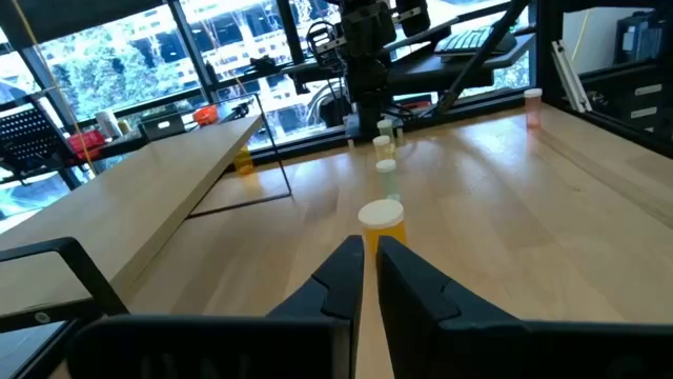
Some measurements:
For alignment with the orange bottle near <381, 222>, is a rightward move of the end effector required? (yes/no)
Yes
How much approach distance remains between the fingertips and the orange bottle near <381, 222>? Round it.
The orange bottle near <381, 222>: 21cm.
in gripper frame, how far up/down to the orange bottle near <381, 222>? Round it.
Go 9cm down.
